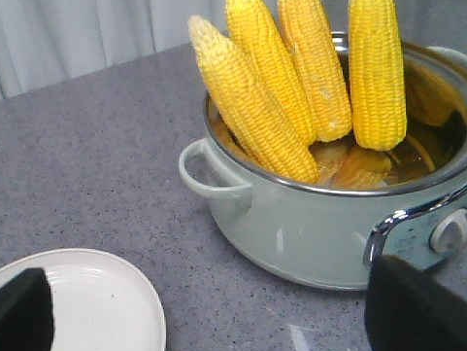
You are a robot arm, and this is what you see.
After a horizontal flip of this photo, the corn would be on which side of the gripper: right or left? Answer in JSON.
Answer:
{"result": "left"}
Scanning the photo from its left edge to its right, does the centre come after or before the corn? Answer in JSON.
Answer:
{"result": "before"}
